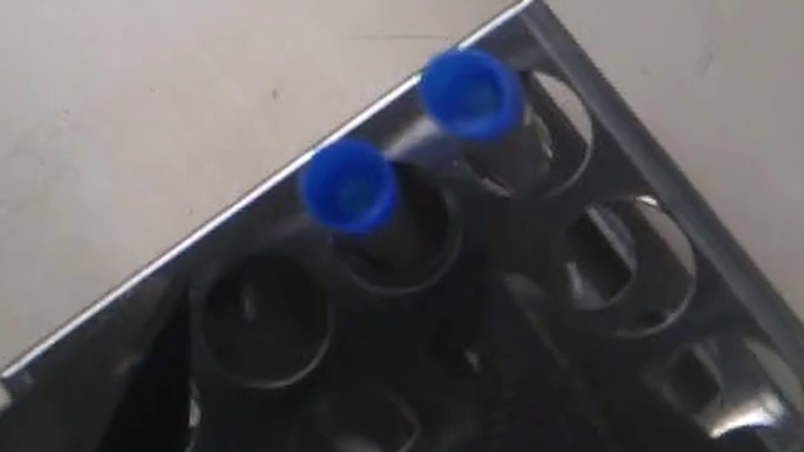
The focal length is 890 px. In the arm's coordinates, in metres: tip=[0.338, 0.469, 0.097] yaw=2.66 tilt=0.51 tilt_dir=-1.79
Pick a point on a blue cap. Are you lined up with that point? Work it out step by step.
Blue cap: pixel (346, 179)
Going straight down, the gripper lands at: (356, 320)
Error right in the picture ≈ 0.001 m
Error up in the picture ≈ 0.021 m
Picture right, in the arm's axes = (cos(yaw), sin(yaw)) = (cos(2.66), sin(2.66)) = (-0.886, 0.463)
Picture up, in the arm's axes = (-sin(yaw), cos(yaw)) = (-0.463, -0.886)
Move = error right × picture right + error up × picture up = 0.001 × (-0.886, 0.463) + 0.021 × (-0.463, -0.886) = (-0.011, -0.018) m
Target = tip + move = (0.338, 0.469) + (-0.011, -0.018) = (0.327, 0.451) m
Distance to move = √((-0.011)² + (-0.018)²) = 0.021 m
Lined up (within 0.02 m)? 0.021 ≥ 0.02, so no
